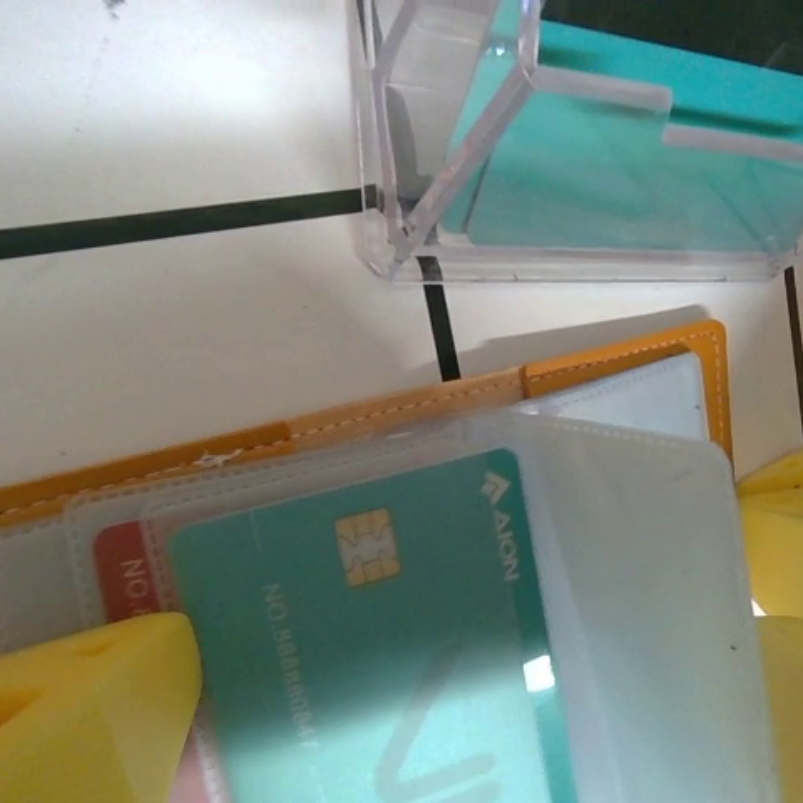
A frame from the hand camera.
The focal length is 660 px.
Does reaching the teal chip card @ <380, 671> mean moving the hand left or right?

left

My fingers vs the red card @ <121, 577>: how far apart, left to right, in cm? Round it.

left 5 cm

